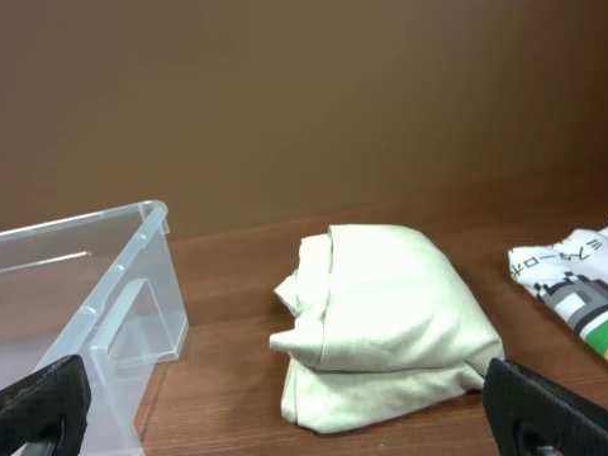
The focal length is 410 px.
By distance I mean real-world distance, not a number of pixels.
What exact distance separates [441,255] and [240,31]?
37.0 cm

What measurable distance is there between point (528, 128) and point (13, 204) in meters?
0.775

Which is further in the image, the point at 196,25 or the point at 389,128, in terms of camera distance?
the point at 389,128

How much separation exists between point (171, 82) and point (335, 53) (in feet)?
0.719

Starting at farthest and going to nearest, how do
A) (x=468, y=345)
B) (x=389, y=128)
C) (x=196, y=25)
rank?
(x=389, y=128) → (x=196, y=25) → (x=468, y=345)

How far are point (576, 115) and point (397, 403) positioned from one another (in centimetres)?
51.4

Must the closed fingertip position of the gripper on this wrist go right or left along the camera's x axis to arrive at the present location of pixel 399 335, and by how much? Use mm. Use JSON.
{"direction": "right", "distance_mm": 66}

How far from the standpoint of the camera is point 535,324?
1.129 ft

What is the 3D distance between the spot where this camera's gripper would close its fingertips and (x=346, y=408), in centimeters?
21.4

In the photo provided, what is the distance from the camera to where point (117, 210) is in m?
0.414

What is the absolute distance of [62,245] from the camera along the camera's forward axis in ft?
1.389

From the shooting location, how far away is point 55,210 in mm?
626

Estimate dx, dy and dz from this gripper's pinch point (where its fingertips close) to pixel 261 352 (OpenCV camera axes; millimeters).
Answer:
(-38, 82, 287)

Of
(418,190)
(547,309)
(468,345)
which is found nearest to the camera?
(468,345)

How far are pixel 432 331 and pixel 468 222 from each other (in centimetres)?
27.8

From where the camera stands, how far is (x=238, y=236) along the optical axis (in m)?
0.622

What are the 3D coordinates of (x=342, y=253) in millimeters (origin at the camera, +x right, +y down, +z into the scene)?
(36, 24, 387)

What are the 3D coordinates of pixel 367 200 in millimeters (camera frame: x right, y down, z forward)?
(97, -42, 630)

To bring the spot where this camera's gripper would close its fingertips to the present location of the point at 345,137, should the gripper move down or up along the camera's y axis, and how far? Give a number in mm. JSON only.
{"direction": "up", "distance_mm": 163}

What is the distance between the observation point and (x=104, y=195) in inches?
24.27

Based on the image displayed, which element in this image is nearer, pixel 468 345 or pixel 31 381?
pixel 31 381

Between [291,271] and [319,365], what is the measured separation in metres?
0.224

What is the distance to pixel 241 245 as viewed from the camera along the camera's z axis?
59.3cm

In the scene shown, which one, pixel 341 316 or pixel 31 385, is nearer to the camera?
pixel 31 385

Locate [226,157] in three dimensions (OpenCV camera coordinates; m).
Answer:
(-0.113, -0.102, 0.593)

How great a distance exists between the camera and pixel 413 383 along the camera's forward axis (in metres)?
0.281

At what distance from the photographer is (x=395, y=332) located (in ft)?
0.904
